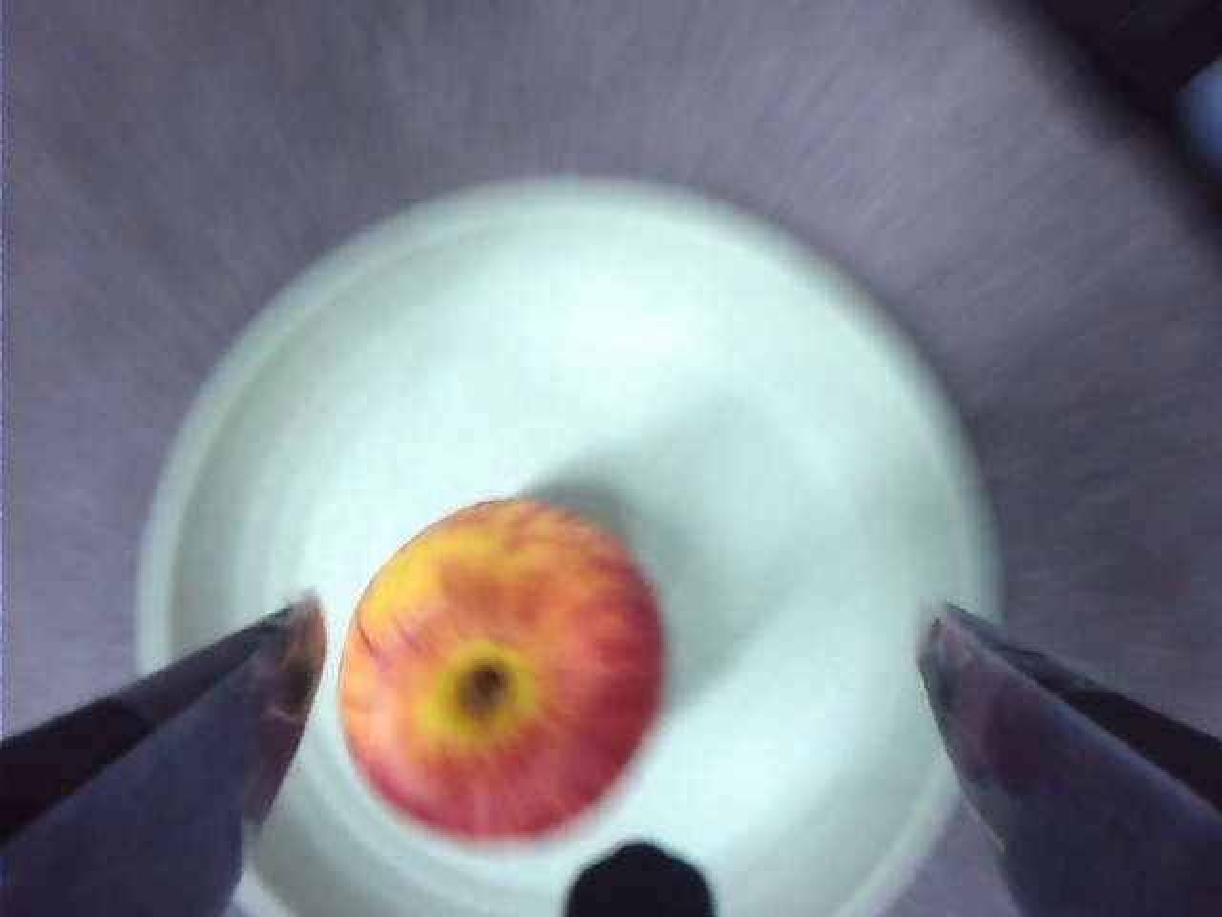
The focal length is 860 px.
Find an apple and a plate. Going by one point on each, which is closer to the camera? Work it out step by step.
Apple: pixel (503, 663), depth ≈ 15.5 cm
Plate: pixel (625, 352), depth ≈ 22.3 cm
Depths: 15.5 < 22.3
Closer to the camera: apple
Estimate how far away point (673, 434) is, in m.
0.224
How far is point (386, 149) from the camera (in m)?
0.234
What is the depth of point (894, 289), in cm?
23.4
